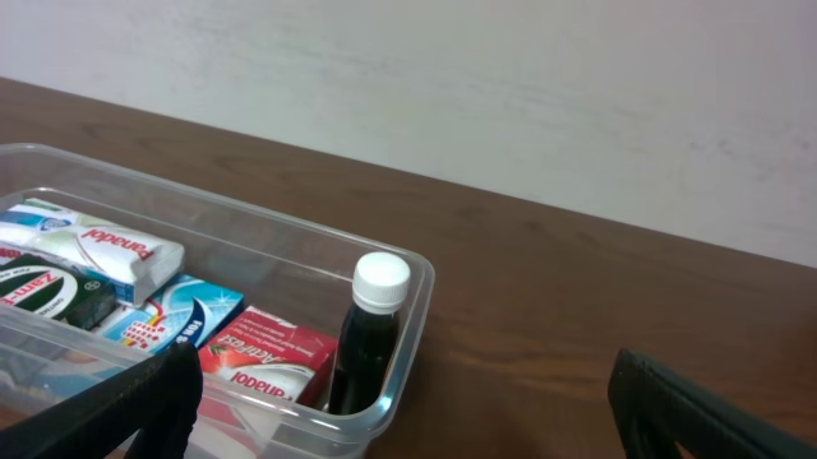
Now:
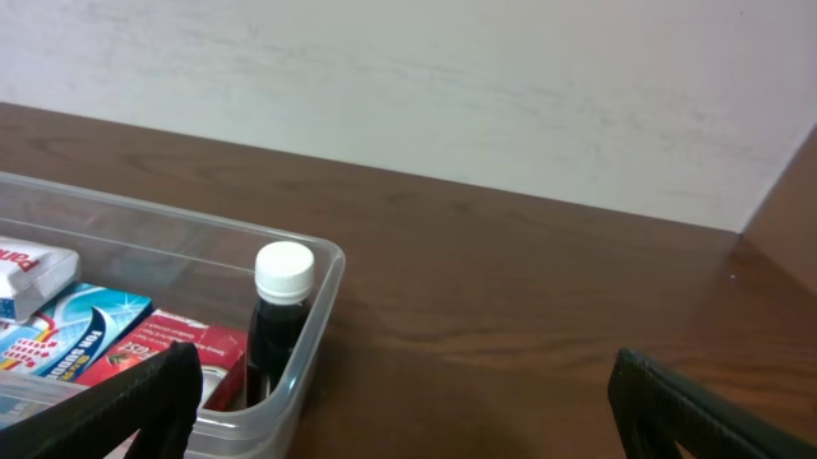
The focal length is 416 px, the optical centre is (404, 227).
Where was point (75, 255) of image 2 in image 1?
[182, 248]
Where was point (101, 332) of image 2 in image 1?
[201, 322]
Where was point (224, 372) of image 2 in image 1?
[311, 373]
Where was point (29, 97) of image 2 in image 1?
[138, 100]
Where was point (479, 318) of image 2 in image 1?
[552, 342]
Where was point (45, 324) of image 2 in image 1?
[155, 310]
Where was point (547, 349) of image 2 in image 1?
hidden
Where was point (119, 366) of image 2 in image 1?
[219, 356]
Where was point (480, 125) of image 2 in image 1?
[556, 144]
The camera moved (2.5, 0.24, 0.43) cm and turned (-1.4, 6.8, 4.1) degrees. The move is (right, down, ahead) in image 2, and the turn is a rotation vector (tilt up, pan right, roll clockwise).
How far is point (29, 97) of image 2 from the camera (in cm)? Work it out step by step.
In image 1: (138, 100)
Lens distortion: small
Without the rotation = (138, 100) rotated by (1.4, -6.8, -4.1) degrees = (50, 100)
Disparity in x = 50 − 29 = 21 px
Pixels from centre = 50 − 404 = -354 px
Depth = (focal length × move right − pixels from centre × move ahead) ÷ disparity = (416 × 2.5 − (-354) × 0.43) ÷ 21 = (1040 − (-152.22)) ÷ 21 = 1192.22 ÷ 21 = 56.8 cm
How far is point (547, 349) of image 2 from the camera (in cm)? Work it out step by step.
In image 1: hidden, so can't triangulate
Depth ≈ 35.2 cm
